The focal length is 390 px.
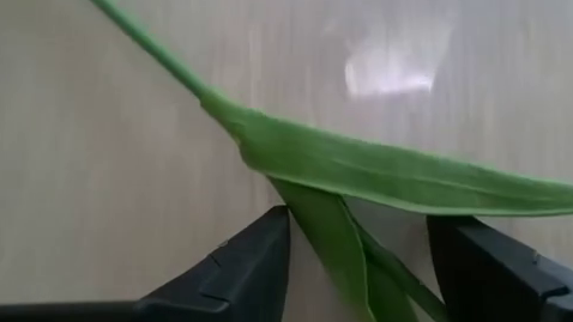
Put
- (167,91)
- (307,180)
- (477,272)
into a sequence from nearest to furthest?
(477,272) < (307,180) < (167,91)

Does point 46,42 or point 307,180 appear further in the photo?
point 46,42

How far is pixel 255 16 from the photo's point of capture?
11.4 cm

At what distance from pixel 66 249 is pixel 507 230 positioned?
11.8cm

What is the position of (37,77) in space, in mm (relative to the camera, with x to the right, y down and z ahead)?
(-74, -25, 125)

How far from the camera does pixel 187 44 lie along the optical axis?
0.383 feet

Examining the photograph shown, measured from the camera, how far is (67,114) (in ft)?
0.397

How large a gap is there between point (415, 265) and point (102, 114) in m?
0.097

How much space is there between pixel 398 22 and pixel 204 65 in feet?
0.186

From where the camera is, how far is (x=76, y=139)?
0.119m

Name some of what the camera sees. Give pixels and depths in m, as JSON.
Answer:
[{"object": "leaves", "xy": [353, 263], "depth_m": 0.095}]

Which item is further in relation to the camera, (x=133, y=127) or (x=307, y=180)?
(x=133, y=127)

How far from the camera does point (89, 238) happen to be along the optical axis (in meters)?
0.114

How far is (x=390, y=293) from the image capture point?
0.307 feet

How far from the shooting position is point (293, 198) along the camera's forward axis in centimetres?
9.9

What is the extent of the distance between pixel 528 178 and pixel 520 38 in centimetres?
4.0

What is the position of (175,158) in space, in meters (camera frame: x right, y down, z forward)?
(-0.029, -0.001, 0.108)

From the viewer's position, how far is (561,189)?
86mm
